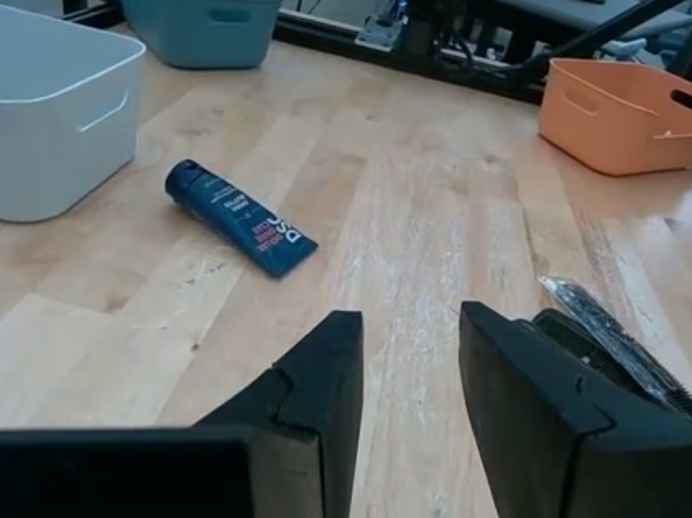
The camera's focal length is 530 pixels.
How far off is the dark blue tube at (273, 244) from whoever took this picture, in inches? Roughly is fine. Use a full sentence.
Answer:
The estimated depth of the dark blue tube at (273, 244) from the camera is 13in.
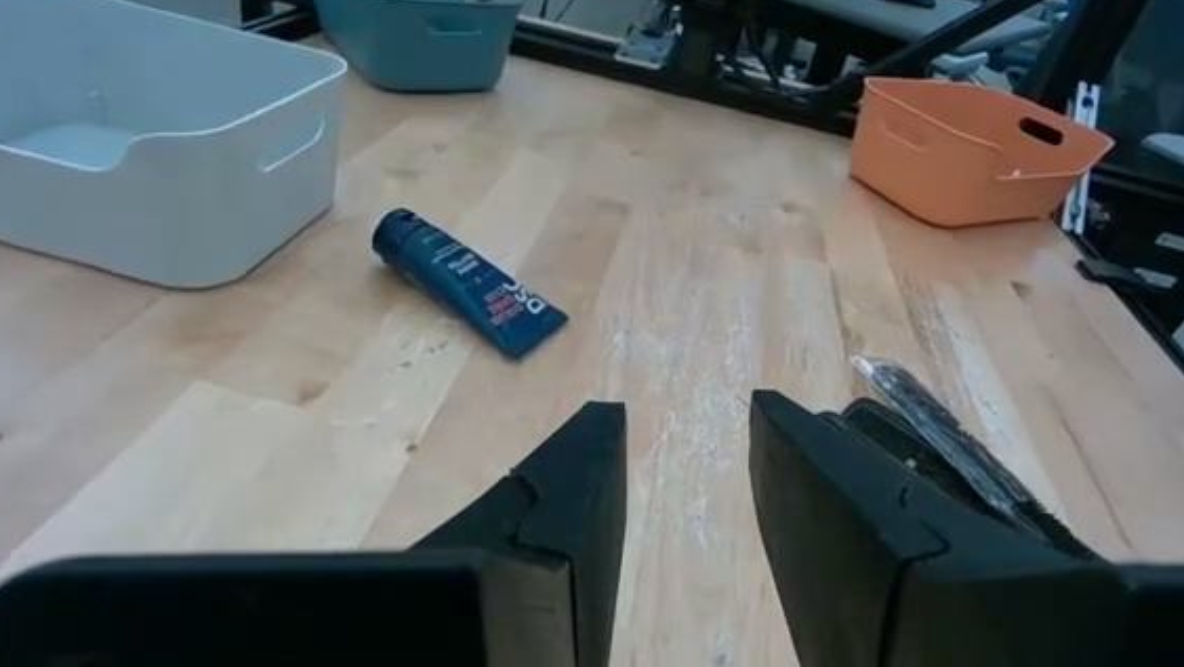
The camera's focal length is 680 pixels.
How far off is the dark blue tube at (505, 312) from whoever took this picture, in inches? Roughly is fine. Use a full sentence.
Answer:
The estimated depth of the dark blue tube at (505, 312) from the camera is 13in.
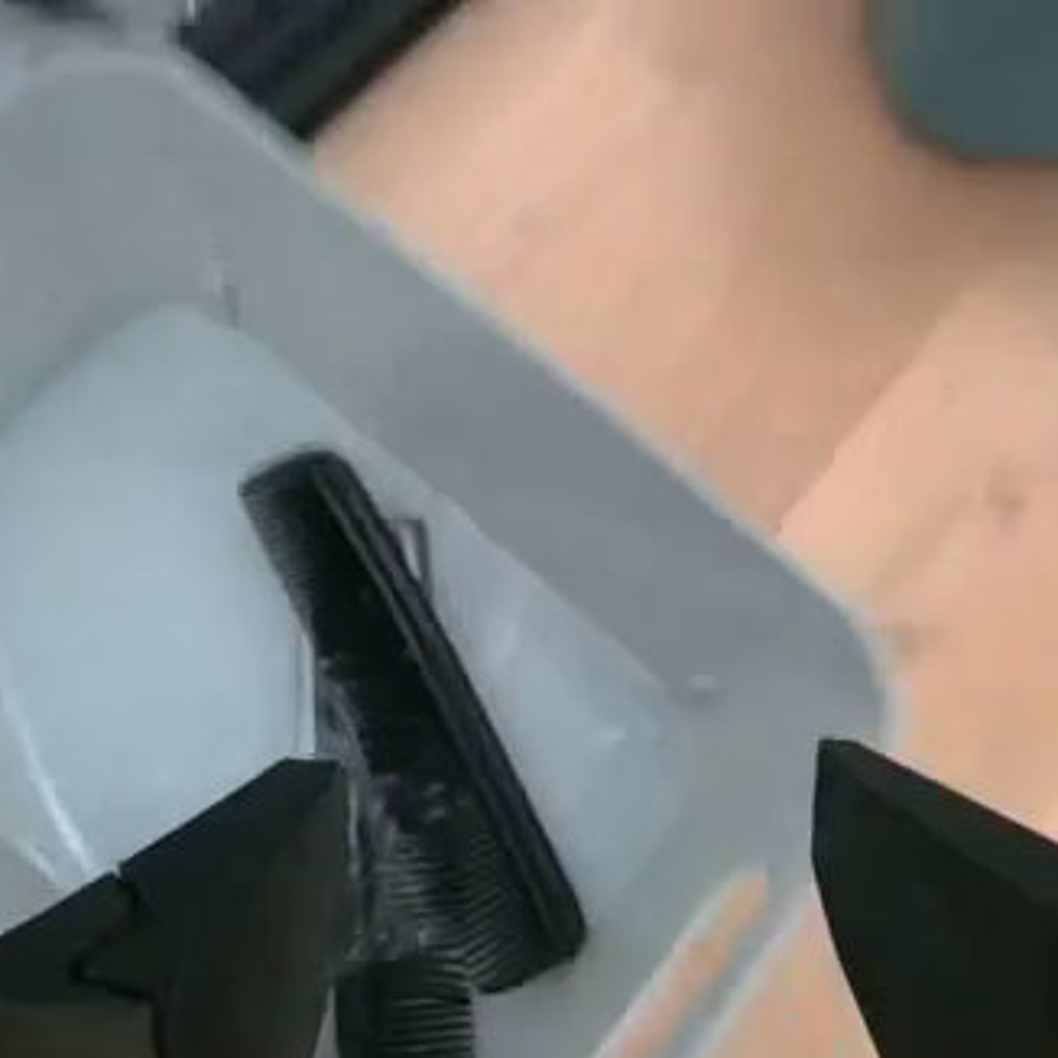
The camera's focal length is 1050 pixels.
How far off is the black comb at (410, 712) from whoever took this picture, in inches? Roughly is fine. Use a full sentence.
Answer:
The estimated depth of the black comb at (410, 712) from the camera is 9in.
